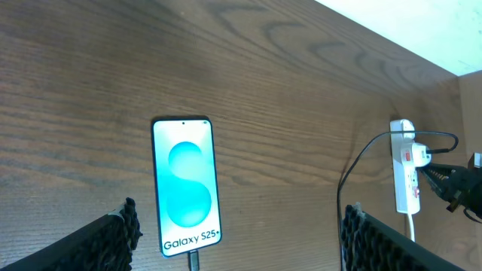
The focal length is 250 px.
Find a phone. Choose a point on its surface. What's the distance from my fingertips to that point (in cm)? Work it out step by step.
Where the fingertips would meet: pixel (240, 222), depth: about 9.5 cm
Phone: pixel (181, 134), depth: about 29.8 cm
Ahead = object depth - fingertip depth = 29.8 - 9.5 = 20.3 cm
Right of the fingertips: about -7.4 cm
Down from the fingertips: about -3.6 cm
Total distance = sqrt(ahead^2 + right^2 + down^2) = sqrt(20.3^2 + (-7.4)^2 + (-3.6)^2) = 21.9 cm
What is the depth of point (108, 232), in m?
0.079
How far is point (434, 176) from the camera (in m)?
0.499
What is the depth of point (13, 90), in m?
0.227
